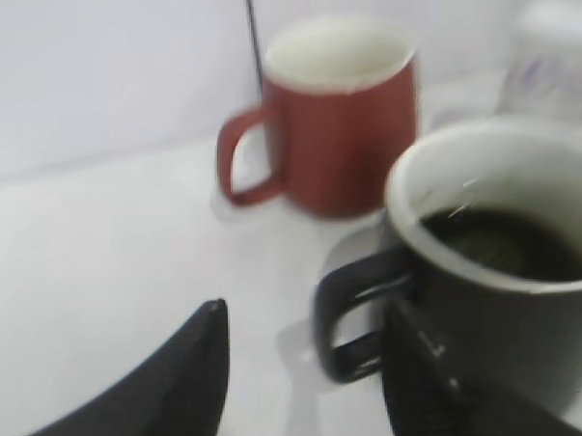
Work out whether the spot at <379, 13> or the spot at <215, 319> is the more distant one.

the spot at <379, 13>

Work out whether the spot at <118, 336> or the spot at <54, 126> is the more distant one.

the spot at <54, 126>

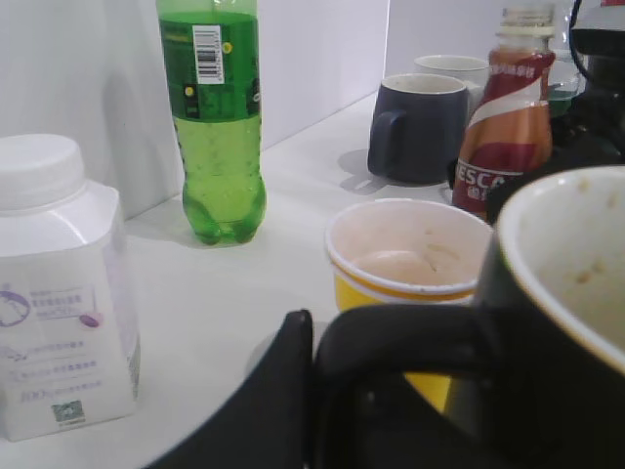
Work out whether the spot at <521, 56> or the spot at <291, 59> is the more distant one.

the spot at <291, 59>

Work out whether the spot at <163, 221> or the spot at <14, 55> is the more distant one.

the spot at <163, 221>

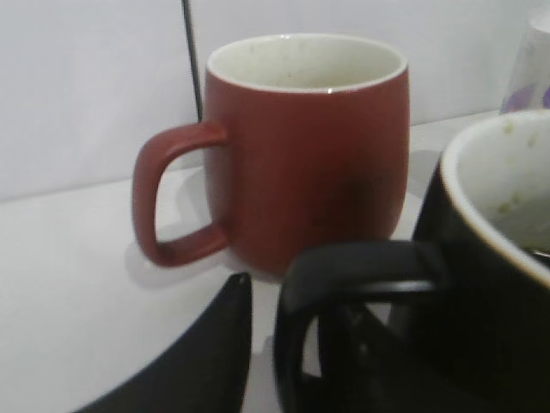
Work out whether the spot at <172, 253> or the spot at <160, 60> is the more distant one.

the spot at <160, 60>

Work out whether the spot at <70, 203> or the spot at <154, 257> is the more distant one.

the spot at <70, 203>

